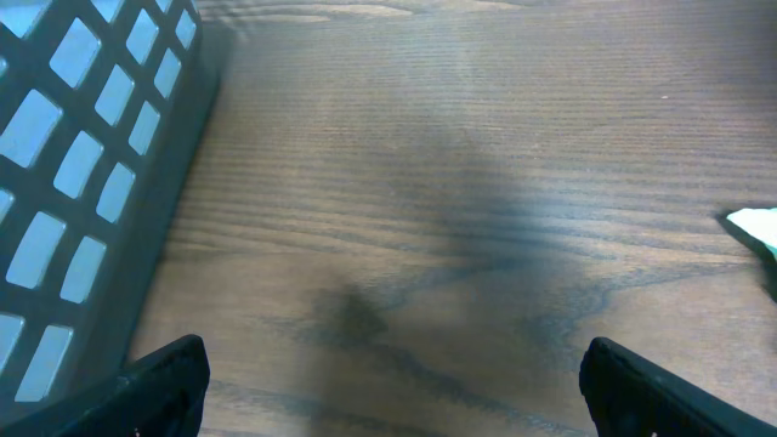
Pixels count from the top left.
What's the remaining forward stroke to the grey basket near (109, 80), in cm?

Looks like 10.1 centimetres.

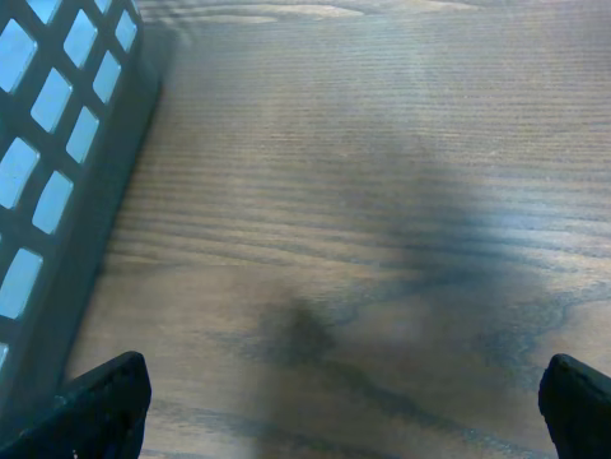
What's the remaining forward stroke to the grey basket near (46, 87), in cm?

Looks like 10.1 centimetres.

